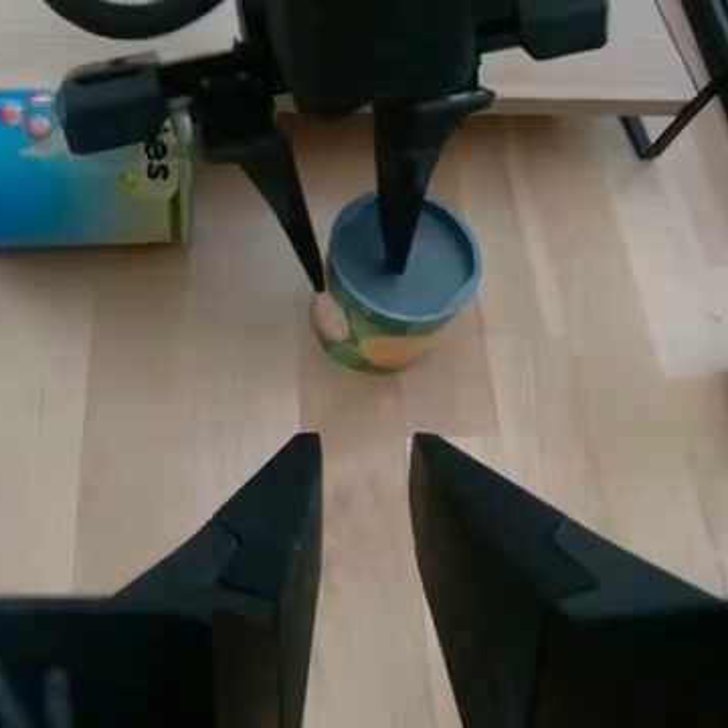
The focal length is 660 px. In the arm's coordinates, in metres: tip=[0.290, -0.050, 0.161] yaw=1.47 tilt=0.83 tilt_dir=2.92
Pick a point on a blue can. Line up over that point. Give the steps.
Blue can: pixel (33, 195)
Going straight down, the gripper lands at: (279, 607)
Offset right in the image ≈ -0.108 m
Offset up in the image ≈ 0.147 m
Image right, in the arm's axes = (cos(yaw), sin(yaw)) = (cos(1.47), sin(1.47)) = (0.101, 0.995)
Image up, in the arm's axes = (-sin(yaw), cos(yaw)) = (-0.995, 0.101)
Move = offset right × image right + offset up × image up = -0.108 × (0.101, 0.995) + 0.147 × (-0.995, 0.101) = (-0.157, -0.093) m
New position = tip + move = (0.290, -0.050) + (-0.157, -0.093) = (0.133, -0.143) m
Length of the move = √((-0.157)² + (-0.093)²) = 0.182 m
Lined up to begin with (within 0.02 m)? 0.182 ≥ 0.02, so no
